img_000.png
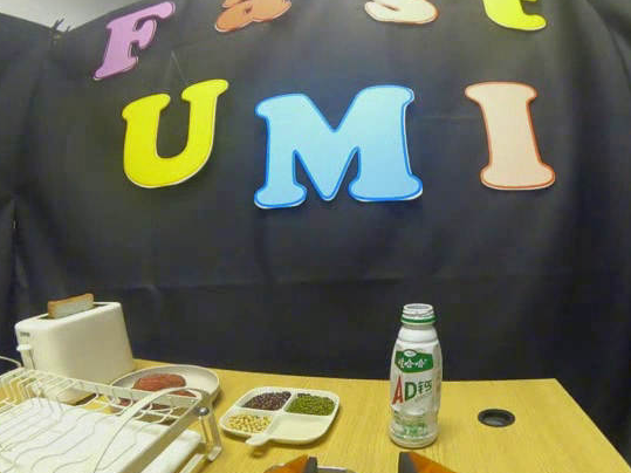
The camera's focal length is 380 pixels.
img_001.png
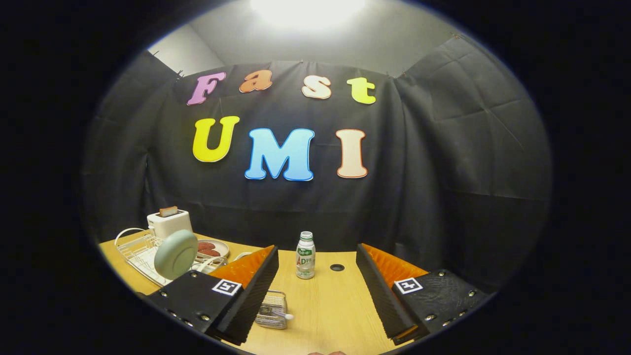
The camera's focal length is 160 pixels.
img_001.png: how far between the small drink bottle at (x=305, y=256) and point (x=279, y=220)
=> approximately 37.6 cm
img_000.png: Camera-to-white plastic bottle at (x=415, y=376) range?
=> approximately 38.5 cm
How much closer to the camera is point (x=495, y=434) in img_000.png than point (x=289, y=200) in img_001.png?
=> 39.1 cm
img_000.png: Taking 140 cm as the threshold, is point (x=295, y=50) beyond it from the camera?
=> no
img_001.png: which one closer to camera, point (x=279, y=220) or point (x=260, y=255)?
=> point (x=260, y=255)
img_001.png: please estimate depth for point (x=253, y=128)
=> approximately 75.8 cm
